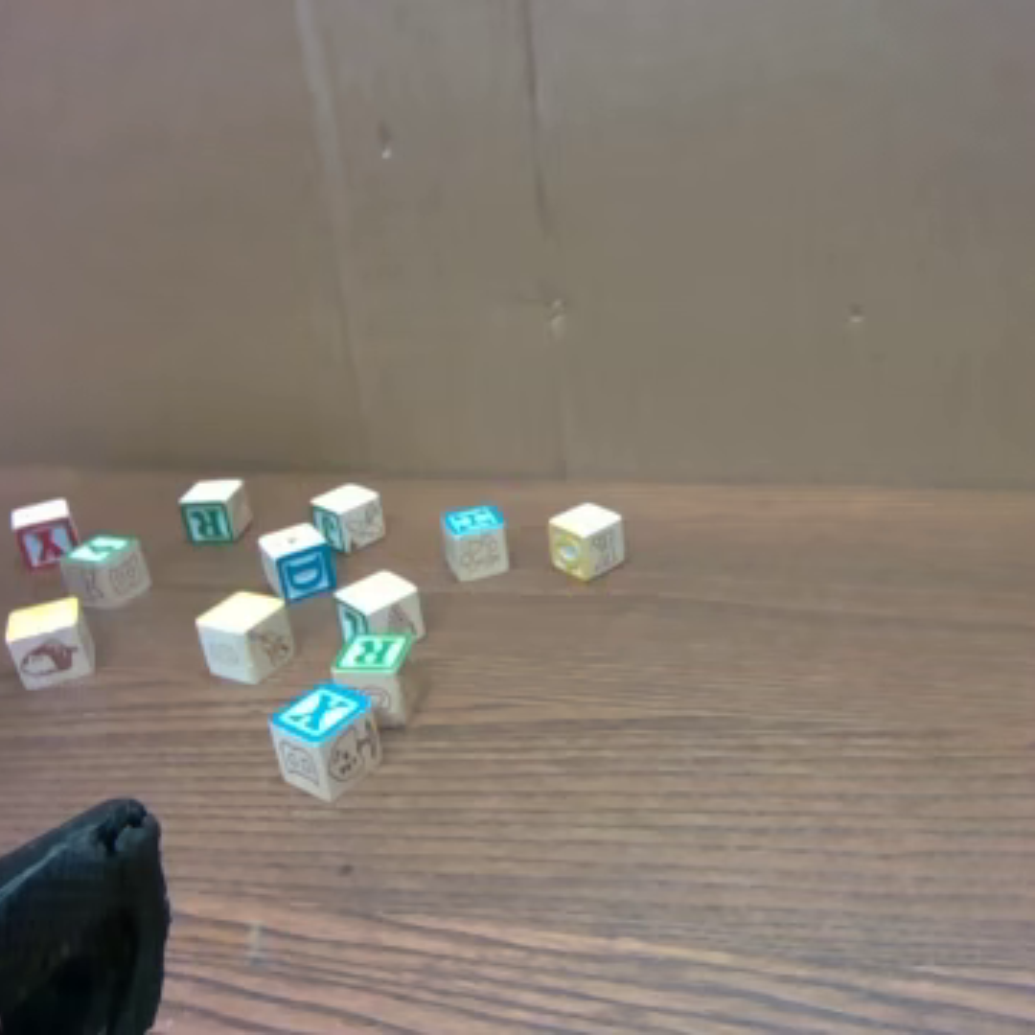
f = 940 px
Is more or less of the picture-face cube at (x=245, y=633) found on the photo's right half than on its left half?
less

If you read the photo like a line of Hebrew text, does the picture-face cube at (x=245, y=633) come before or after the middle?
after

